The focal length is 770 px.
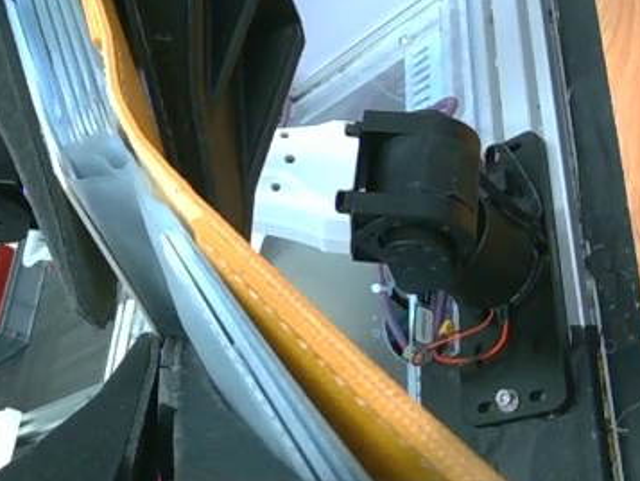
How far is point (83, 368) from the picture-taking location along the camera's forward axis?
110.80 inches

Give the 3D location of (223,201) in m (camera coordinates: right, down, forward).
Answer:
(-0.021, -0.008, 0.163)

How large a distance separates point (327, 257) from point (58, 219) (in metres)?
0.526

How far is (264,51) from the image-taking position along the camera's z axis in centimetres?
19.8

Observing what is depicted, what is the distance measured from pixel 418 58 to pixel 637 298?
31.4cm

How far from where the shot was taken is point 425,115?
1.444 feet

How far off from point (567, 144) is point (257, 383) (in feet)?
1.589

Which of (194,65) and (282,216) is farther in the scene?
(282,216)

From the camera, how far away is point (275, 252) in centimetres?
73.7

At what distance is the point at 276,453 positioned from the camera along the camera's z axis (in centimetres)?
9.9

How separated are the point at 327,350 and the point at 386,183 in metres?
0.333

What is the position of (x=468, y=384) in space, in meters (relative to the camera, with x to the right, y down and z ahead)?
(0.091, 0.091, 0.507)

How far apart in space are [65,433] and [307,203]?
13.59 inches

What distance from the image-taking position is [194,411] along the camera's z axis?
0.099 m

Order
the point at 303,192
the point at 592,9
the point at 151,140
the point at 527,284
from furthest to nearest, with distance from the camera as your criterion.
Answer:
1. the point at 592,9
2. the point at 527,284
3. the point at 303,192
4. the point at 151,140

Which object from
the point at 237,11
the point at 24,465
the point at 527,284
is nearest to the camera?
the point at 24,465

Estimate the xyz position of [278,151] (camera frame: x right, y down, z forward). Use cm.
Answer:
(-2.5, -5.1, 44.4)

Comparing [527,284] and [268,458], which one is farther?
[527,284]

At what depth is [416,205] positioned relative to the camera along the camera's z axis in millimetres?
417

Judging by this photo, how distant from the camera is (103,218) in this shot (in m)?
0.133

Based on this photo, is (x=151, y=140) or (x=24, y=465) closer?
(x=24, y=465)

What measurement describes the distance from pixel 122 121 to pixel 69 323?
3177mm

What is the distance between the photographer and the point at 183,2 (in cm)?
14.6
